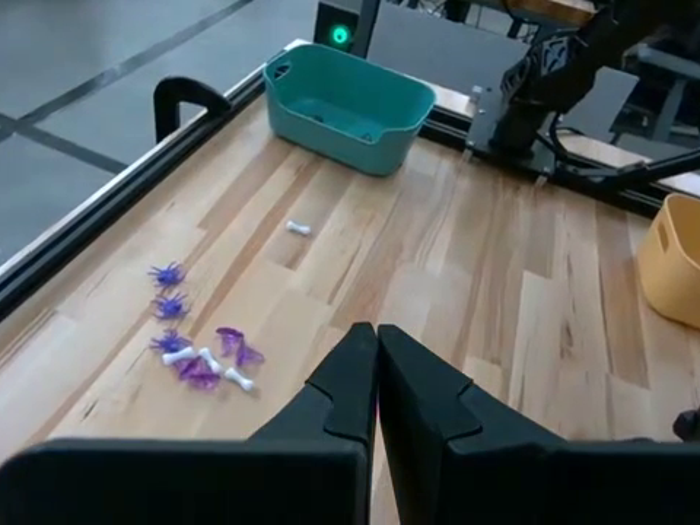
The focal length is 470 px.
point (178, 219) range from camera: 48 centimetres
closer to camera (point (181, 72) vs point (8, 201)): Point (8, 201)
point (337, 253) depth from viewpoint: 50 centimetres
point (425, 260) depth estimate: 52 centimetres
more remote of point (89, 57) and point (245, 204): Point (89, 57)
point (425, 260) to point (89, 57) dist: 254 centimetres
